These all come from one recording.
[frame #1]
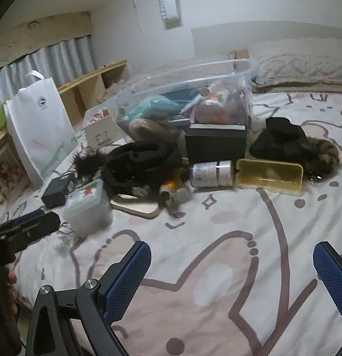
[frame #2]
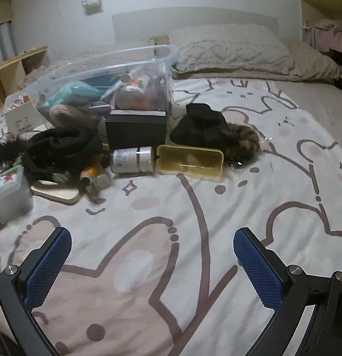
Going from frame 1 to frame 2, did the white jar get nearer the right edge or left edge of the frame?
left edge

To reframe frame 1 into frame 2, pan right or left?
right

